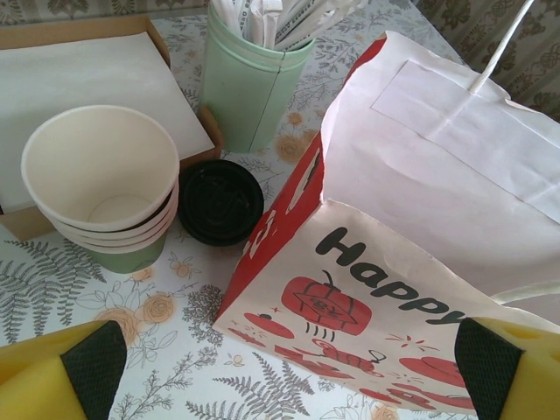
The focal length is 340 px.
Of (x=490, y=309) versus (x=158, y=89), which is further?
(x=158, y=89)

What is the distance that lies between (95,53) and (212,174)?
0.656 feet

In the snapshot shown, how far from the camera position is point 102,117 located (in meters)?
0.229

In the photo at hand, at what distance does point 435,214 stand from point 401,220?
0.030 metres

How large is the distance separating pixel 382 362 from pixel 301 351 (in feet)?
0.249

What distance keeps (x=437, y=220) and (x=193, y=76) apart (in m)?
0.367

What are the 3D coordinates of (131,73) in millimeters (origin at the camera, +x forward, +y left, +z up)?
(389, 174, 158)

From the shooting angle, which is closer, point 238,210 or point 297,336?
point 297,336

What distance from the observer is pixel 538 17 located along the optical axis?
2.047 ft

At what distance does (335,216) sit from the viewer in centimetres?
11.5

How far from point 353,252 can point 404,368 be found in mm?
127

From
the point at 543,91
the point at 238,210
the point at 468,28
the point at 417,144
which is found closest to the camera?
the point at 417,144

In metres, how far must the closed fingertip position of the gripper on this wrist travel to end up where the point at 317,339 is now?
0.141

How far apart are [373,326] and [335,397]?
213mm

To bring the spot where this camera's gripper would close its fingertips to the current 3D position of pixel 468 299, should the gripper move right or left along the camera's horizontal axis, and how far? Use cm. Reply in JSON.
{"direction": "right", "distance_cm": 6.1}

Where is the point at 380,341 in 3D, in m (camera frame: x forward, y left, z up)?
(0.182, -0.052, -0.070)

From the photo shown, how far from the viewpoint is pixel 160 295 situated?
331mm

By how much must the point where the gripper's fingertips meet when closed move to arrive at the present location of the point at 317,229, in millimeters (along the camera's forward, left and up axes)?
(28, -10, 28)

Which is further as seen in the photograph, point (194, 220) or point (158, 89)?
point (158, 89)

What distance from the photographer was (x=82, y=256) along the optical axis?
0.326m

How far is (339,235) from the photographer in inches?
4.76

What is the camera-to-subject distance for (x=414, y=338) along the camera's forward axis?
159 mm

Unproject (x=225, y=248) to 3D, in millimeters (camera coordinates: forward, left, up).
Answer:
(370, 63, -42)

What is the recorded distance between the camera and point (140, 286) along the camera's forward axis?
33.0 centimetres

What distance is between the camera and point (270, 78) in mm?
326

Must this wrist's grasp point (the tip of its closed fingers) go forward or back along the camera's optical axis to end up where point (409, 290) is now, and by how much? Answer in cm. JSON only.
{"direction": "forward", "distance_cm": 3.1}

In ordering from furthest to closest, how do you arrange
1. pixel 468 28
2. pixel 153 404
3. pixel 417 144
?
pixel 468 28
pixel 153 404
pixel 417 144
